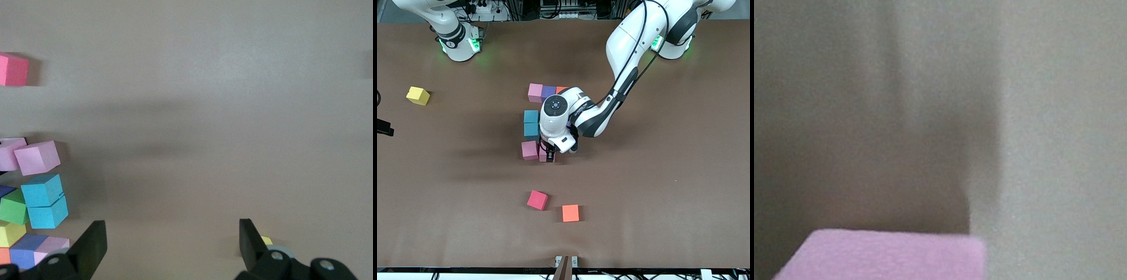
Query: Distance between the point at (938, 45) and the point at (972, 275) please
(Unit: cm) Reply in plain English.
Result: ~7.4 centimeters
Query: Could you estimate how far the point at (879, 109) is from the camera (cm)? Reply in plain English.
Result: 17.1 centimeters.
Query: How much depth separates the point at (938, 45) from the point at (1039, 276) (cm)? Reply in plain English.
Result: The point at (1039, 276) is farther by 2.7 centimeters.
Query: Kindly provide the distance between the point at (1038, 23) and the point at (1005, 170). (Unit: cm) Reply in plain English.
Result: roughly 5.1 centimeters
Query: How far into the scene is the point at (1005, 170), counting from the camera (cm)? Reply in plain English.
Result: The point at (1005, 170) sits about 18.3 centimeters away.
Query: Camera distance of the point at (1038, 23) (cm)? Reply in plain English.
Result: About 17.2 centimeters.
